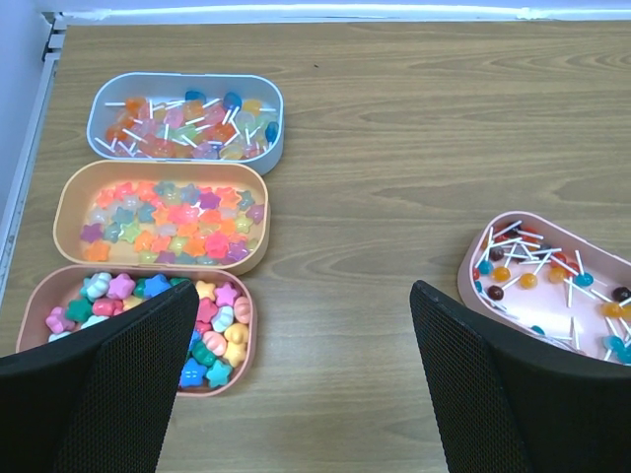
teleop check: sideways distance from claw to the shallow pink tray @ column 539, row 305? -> Roughly 21.4 centimeters to the right.
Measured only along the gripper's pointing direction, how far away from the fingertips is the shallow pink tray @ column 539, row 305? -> Something like 10.2 centimeters.
